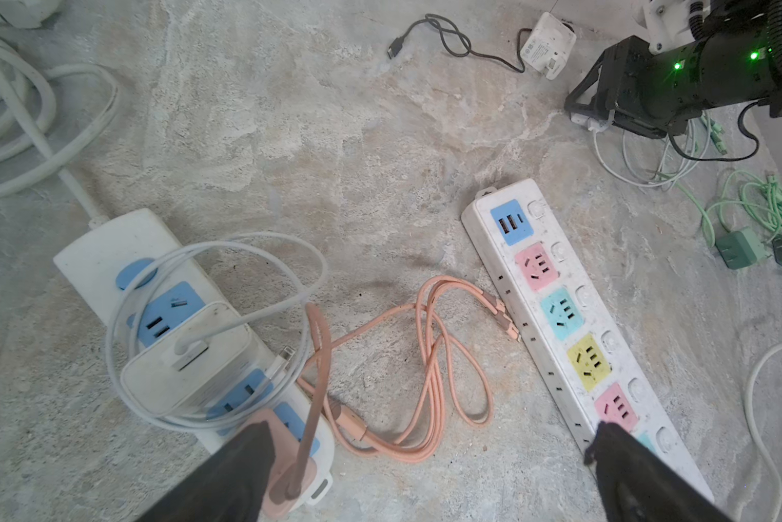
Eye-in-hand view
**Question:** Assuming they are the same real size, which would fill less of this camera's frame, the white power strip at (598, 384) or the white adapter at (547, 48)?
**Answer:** the white adapter

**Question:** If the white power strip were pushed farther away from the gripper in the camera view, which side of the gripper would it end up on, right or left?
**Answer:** right

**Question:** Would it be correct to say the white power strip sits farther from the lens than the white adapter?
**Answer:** no

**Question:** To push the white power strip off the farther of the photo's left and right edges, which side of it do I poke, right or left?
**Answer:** right

